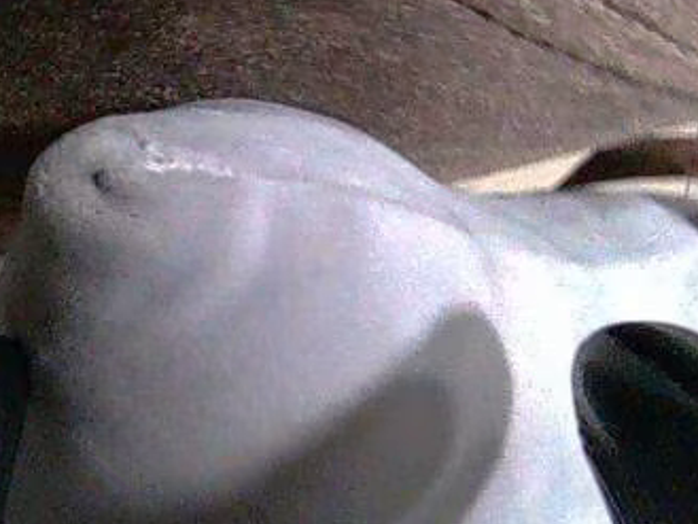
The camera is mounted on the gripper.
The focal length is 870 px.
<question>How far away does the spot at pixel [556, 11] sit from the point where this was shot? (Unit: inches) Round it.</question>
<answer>I'd say 5 inches.</answer>
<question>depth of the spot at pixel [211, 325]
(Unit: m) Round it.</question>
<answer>Its depth is about 0.09 metres.</answer>
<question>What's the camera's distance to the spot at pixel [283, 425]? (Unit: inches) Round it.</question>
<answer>Depth: 4 inches.</answer>
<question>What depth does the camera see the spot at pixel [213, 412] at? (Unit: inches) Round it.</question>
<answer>It's 4 inches away.</answer>
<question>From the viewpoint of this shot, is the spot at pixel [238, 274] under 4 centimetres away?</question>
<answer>No.</answer>
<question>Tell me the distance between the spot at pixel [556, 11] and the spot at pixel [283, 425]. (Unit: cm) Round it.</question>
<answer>Somewhere around 6 centimetres.</answer>
